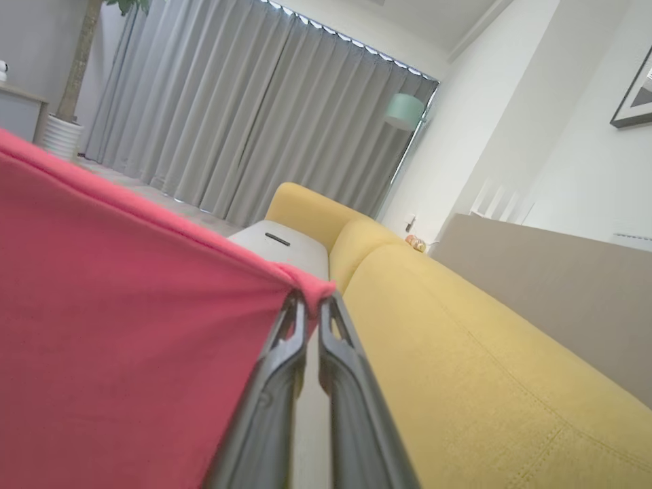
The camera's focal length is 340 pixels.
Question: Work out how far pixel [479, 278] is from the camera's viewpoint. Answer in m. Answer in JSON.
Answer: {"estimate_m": 1.11}

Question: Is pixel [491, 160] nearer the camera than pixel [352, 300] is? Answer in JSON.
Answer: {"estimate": false}

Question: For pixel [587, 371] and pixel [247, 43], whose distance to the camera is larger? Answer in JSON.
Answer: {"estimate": "pixel [247, 43]"}

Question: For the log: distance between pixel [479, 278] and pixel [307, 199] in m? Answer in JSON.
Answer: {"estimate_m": 1.76}

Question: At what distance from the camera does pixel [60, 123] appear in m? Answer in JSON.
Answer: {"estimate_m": 2.59}

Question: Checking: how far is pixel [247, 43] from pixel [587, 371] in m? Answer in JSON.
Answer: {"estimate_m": 3.77}

